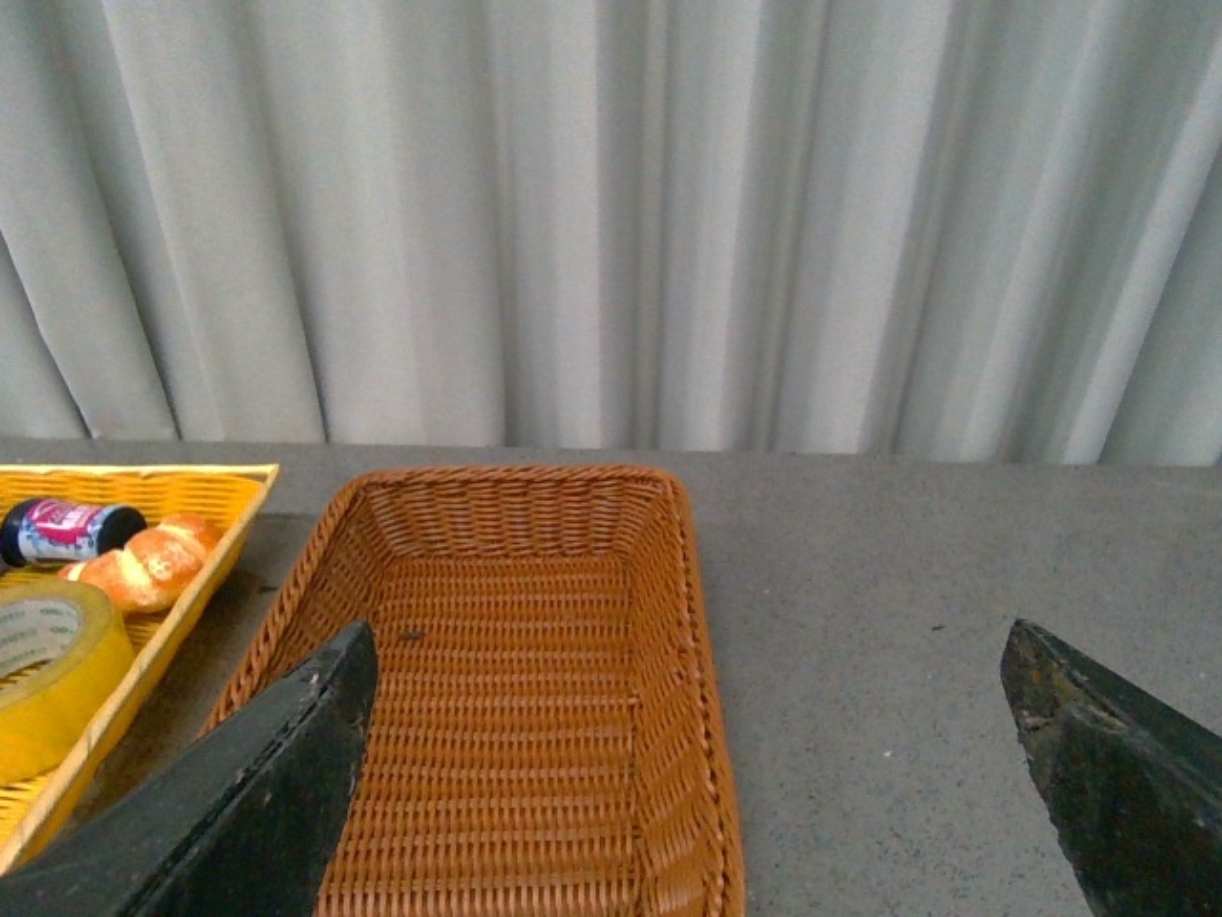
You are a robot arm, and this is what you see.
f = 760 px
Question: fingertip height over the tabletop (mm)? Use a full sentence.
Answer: The fingertips are 282 millimetres off the tabletop.

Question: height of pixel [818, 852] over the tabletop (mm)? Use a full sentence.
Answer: Relative to the tabletop, the height of pixel [818, 852] is 0 millimetres.

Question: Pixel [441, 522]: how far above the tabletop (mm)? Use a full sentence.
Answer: Measured up from the tabletop, pixel [441, 522] is at 39 millimetres.

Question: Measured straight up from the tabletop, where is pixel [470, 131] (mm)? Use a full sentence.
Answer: Relative to the tabletop, the height of pixel [470, 131] is 285 millimetres.

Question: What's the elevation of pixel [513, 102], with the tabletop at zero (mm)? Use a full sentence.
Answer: Pixel [513, 102] is 304 millimetres above the tabletop.

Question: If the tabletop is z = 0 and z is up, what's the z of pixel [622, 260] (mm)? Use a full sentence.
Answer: Measured up from the tabletop, pixel [622, 260] is at 179 millimetres.

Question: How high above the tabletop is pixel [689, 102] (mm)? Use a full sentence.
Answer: Pixel [689, 102] is 305 millimetres above the tabletop.

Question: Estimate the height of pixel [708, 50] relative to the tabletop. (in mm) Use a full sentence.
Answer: Measured up from the tabletop, pixel [708, 50] is at 343 millimetres.

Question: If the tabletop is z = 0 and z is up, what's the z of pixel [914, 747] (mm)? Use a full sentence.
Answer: Measured up from the tabletop, pixel [914, 747] is at 0 millimetres.

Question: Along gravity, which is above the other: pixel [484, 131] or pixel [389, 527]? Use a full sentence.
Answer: Of pixel [484, 131] and pixel [389, 527], pixel [484, 131] is higher.

